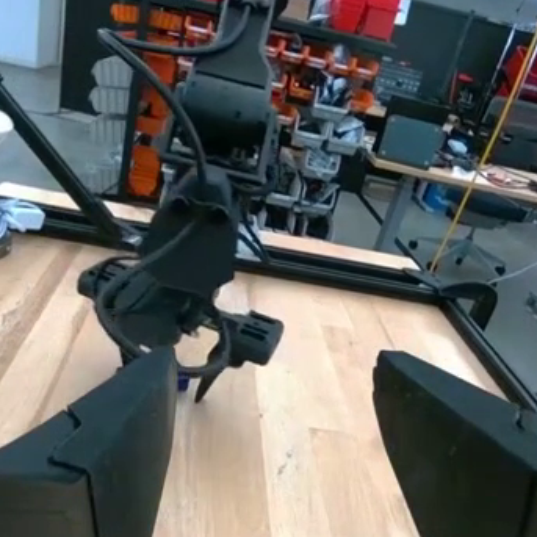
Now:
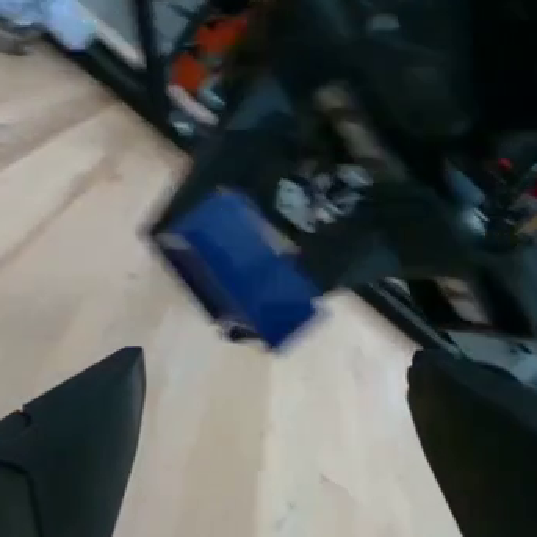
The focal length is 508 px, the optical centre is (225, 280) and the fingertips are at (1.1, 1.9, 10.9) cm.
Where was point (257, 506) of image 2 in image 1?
[263, 463]
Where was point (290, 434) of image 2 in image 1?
[280, 411]
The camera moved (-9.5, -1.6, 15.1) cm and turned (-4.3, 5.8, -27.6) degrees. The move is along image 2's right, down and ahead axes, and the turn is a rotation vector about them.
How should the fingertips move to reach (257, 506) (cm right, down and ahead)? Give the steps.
In image 1: (263, 463)
Lens distortion: small
Corrected for the turn = (263, 463) rotated by (4.3, -5.8, 27.6) degrees = (135, 408)
Shift in x = 135 - 257 = -122 px
Pixels from centre = 135 - 225 = -90 px
Depth = (focal length × move right - pixels from centre × move ahead) / shift = (508 × (-9.5) - (-90) × 15.1) / (-122) = (-4826 - (-1359)) / (-122) = -3467 / (-122) = 28.4 cm
Right of the camera = (x - centre x) × depth / focal length = (257 - 225) × 28.4 / 508 = 1.8 cm
Down from the camera = (y - centre y) × depth / focal length = (506 - 280) × 28.4 / 508 = 12.6 cm
Offset = (right, down, depth) - fingertips = (1.8, 12.6, 28.4) - (1.1, 1.9, 10.9) = (0.7, 10.7, 17.5) cm
Between the fingers? no
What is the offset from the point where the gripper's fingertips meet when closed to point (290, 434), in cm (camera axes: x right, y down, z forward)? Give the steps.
In image 1: (280, 411)
Lens distortion: small
Corrected for the turn = (280, 411) rotated by (4.3, -5.8, 27.6) degrees = (173, 371)
Shift in x = 173 - 290 = -117 px
Pixels from centre = 173 - 225 = -52 px
Depth = (focal length × move right - pixels from centre × move ahead) / shift = (508 × (-9.5) - (-52) × 15.1) / (-117) = (-4826 - (-785.2)) / (-117) = -4040.8 / (-117) = 34.5 cm
Right of the camera = (x - centre x) × depth / focal length = (290 - 225) × 34.5 / 508 = 4.4 cm
Down from the camera = (y - centre y) × depth / focal length = (434 - 280) × 34.5 / 508 = 10.5 cm
Offset = (right, down, depth) - fingertips = (4.4, 10.5, 34.5) - (1.1, 1.9, 10.9) = (3.3, 8.6, 23.6) cm
Between the fingers? no
